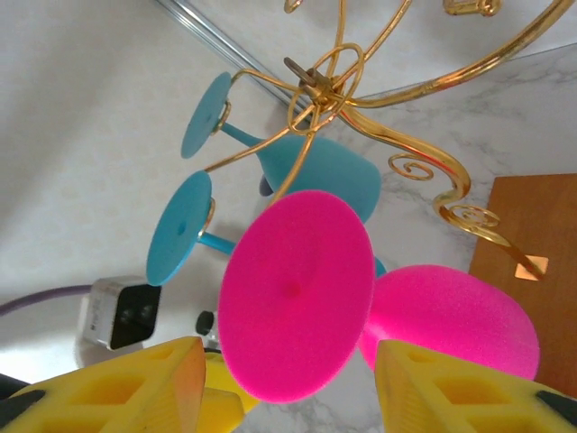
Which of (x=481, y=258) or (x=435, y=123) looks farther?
(x=435, y=123)

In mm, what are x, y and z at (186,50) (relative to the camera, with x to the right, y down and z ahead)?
(-211, -350, 728)

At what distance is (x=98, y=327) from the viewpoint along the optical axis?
8.66 inches

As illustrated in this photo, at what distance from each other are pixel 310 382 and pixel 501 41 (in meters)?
0.552

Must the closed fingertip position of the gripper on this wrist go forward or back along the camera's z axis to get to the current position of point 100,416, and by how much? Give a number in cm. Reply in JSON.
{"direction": "back", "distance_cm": 3.5}

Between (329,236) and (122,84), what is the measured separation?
0.687 meters

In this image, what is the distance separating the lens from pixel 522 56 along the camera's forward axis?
48.6 cm

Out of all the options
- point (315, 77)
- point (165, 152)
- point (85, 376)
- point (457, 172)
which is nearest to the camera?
point (85, 376)

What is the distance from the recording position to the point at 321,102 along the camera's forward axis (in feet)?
0.650

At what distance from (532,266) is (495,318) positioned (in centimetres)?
22.3

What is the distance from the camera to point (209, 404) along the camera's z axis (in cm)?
18.9

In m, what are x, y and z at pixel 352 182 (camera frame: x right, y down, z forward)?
(0.057, -0.032, 0.311)

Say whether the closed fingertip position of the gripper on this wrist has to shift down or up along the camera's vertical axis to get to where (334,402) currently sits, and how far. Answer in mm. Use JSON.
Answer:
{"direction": "down", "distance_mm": 214}

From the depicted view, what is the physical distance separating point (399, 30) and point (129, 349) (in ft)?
1.797

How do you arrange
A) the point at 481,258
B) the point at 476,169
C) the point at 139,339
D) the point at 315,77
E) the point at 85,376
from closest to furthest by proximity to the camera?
1. the point at 85,376
2. the point at 315,77
3. the point at 139,339
4. the point at 481,258
5. the point at 476,169

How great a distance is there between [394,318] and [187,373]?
0.380 ft

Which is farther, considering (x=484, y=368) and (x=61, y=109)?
(x=61, y=109)

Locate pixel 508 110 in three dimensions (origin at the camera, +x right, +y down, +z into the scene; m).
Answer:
(0.293, -0.145, 0.469)

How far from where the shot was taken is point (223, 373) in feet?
0.785

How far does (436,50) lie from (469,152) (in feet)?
0.575

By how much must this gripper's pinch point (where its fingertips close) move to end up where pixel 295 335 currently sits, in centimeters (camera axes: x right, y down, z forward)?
(0.2, 0.2, 2.3)

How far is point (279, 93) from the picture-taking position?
0.838 m

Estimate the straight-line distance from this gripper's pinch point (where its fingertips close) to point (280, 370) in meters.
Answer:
0.024

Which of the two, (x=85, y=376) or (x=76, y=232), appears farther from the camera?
(x=76, y=232)

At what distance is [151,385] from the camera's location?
0.067m

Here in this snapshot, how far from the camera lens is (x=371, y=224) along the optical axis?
57.0 cm

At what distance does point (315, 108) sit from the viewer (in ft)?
0.650
